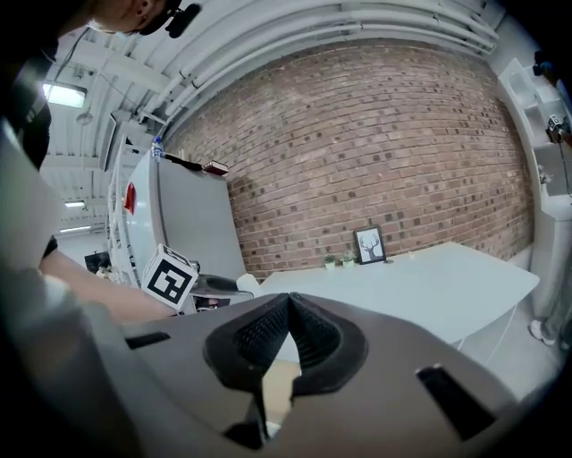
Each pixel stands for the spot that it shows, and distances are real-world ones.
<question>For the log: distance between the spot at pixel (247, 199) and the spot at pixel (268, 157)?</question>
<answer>About 32.7 cm, straight-line.</answer>
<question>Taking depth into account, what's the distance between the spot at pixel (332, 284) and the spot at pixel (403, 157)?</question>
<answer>Roughly 83.1 cm.</answer>
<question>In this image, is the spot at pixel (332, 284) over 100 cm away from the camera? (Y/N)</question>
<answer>N</answer>
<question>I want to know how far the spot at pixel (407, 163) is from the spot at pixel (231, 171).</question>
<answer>Just about 119.8 cm.</answer>
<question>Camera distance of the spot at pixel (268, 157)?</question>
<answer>86.2 cm, roughly.</answer>
